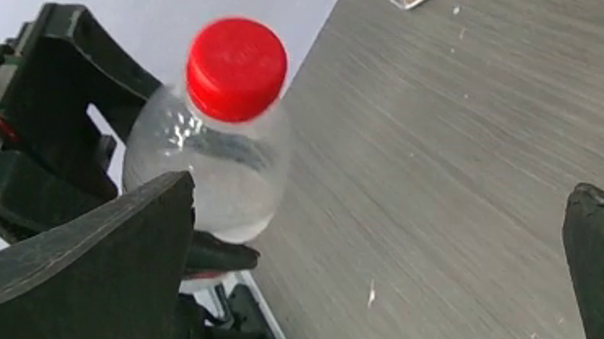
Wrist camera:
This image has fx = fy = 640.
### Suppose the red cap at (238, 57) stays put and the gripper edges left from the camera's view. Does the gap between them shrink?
yes

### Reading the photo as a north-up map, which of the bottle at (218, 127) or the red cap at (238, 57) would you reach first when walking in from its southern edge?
the bottle

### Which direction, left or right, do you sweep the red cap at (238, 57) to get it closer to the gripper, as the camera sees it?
right

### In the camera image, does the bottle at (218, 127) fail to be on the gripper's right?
yes

